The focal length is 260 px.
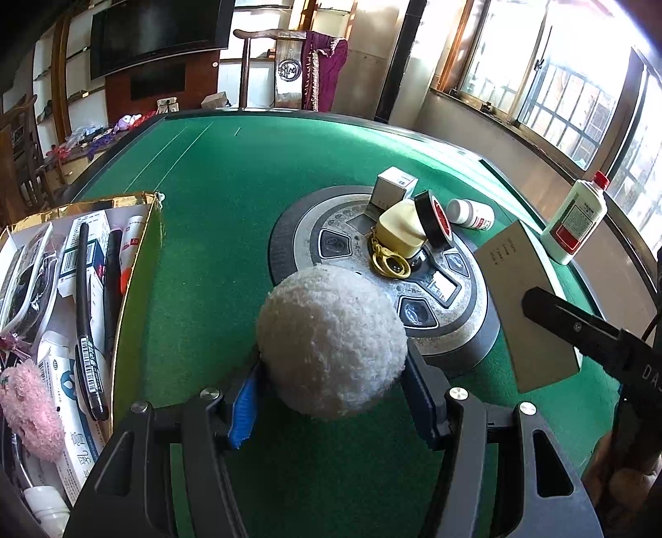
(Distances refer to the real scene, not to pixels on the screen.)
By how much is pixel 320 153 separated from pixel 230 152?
0.129 metres

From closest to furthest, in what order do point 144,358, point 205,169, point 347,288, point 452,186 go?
point 347,288
point 144,358
point 205,169
point 452,186

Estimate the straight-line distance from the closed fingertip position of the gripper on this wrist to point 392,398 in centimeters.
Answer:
5.7

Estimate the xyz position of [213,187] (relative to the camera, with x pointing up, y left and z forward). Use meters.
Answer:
(0.102, 0.130, 0.243)

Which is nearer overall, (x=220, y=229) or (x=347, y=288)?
(x=347, y=288)

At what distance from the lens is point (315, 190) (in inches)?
10.59

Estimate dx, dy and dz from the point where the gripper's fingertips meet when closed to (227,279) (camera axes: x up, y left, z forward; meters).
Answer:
(0.035, 0.077, 0.044)

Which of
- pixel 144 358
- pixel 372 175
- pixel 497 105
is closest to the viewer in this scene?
pixel 144 358

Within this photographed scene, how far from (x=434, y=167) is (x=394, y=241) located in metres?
0.290

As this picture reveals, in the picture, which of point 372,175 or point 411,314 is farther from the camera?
point 372,175

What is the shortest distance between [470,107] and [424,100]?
456mm

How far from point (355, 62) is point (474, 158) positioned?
5.360 feet

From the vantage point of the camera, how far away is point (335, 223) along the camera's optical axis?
0.237 meters

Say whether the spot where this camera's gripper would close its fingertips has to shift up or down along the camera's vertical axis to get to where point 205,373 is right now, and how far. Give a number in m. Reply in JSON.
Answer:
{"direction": "down", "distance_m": 0.021}

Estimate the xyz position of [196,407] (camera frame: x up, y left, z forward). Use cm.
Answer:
(-4.1, 4.4, 6.5)

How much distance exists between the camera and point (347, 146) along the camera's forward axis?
37.8 cm

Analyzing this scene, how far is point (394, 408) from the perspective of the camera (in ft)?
0.459

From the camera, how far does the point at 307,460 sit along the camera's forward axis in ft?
0.368

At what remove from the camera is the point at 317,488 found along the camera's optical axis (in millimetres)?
102

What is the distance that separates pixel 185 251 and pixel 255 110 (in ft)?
1.380

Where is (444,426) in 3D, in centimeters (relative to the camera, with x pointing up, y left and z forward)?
(-4.5, -3.5, 6.4)

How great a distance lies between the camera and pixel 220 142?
0.321m

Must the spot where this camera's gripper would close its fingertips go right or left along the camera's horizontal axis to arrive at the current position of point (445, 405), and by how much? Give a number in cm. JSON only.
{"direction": "right", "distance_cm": 3.7}

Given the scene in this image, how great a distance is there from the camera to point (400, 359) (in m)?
0.093

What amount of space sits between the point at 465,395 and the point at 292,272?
0.148 meters

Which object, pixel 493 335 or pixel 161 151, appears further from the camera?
pixel 161 151

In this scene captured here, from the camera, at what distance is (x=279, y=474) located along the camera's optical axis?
0.104 metres
